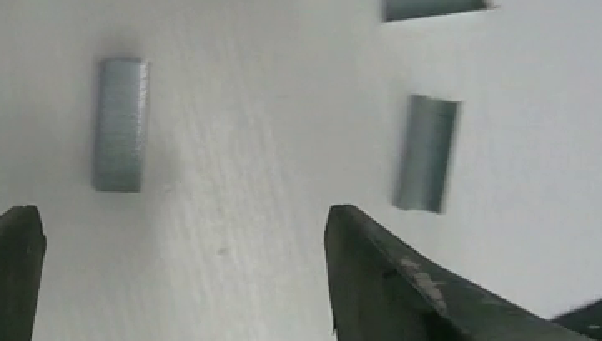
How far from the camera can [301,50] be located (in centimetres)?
21.7

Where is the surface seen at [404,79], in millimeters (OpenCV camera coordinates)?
(32, -29, 232)

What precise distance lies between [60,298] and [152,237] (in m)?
0.031

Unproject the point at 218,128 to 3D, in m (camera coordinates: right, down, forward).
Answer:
(-0.024, -0.012, 0.209)

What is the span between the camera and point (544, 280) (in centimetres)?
26.2

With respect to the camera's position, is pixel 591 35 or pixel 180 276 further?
pixel 591 35

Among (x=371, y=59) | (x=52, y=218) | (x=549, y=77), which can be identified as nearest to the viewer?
(x=52, y=218)

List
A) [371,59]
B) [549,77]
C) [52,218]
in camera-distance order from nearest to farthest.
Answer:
1. [52,218]
2. [371,59]
3. [549,77]

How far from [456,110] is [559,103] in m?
0.045

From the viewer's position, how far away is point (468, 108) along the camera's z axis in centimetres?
24.2

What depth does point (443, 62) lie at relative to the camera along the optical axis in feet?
0.776

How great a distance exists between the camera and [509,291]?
25.7cm

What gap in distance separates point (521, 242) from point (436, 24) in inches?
3.14

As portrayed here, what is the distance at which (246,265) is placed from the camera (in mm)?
217

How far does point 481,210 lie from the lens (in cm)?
24.8

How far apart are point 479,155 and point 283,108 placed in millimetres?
71

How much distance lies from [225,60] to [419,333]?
12.8cm

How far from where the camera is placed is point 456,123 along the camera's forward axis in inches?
9.18

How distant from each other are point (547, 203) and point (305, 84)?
98 mm

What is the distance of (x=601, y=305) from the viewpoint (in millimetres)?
278

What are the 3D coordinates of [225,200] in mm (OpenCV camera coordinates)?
(-23, 9, 212)

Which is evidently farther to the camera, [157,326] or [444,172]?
[444,172]

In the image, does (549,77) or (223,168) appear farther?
(549,77)
